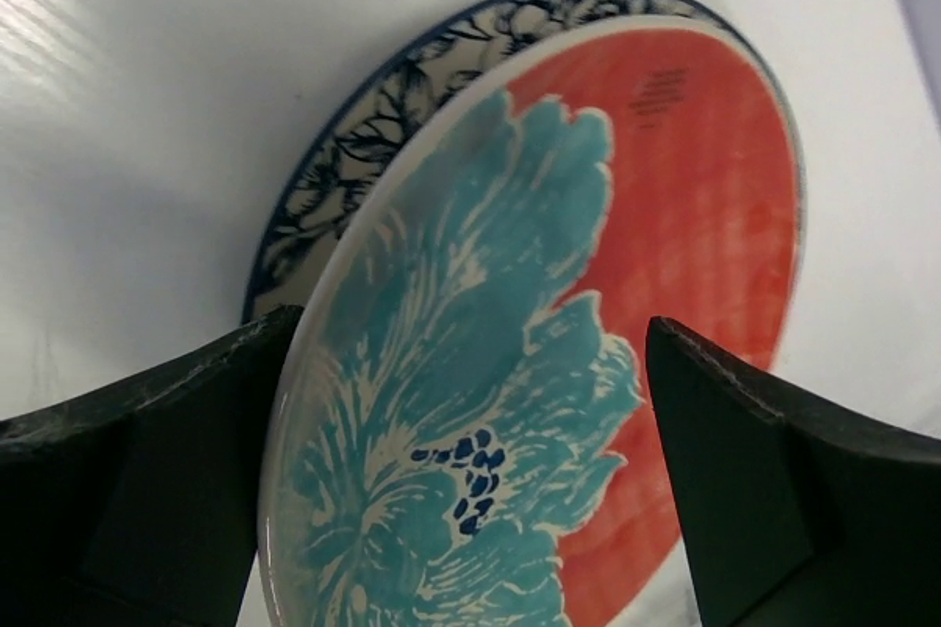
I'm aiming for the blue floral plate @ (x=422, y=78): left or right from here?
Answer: Left.
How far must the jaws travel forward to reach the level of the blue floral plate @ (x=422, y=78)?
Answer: 5.1 cm.
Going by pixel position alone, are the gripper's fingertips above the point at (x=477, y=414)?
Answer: Yes.
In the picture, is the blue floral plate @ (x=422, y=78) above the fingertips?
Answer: Yes.
